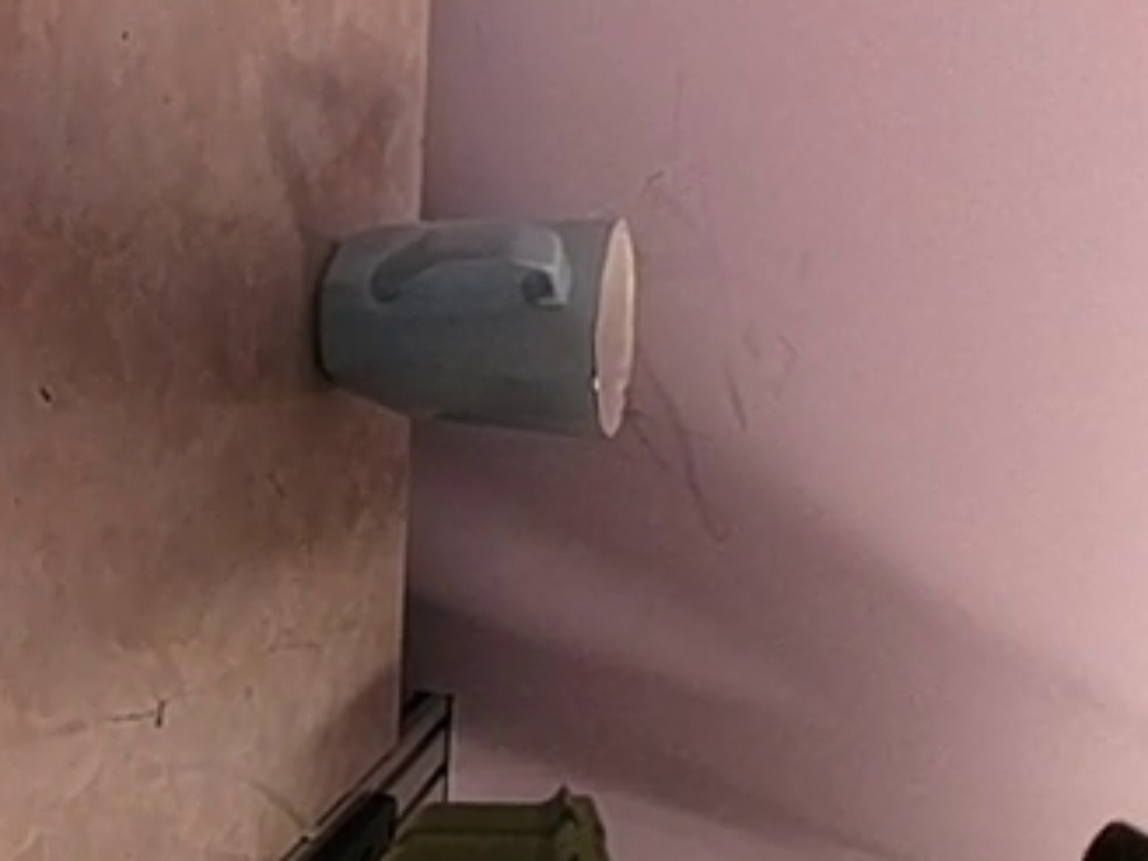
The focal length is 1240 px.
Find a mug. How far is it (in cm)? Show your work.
Location: (477, 320)
Edges: (477, 222), (477, 421)
Span in pixels = 421 - 222 = 199 px
Physical span: about 7.3 cm
Distance = focal length * physical span / span in pixels = 1240 * 7.3 / 199 = 45.5 cm
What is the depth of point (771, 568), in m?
0.64
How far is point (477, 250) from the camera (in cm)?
43.3
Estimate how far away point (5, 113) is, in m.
0.27
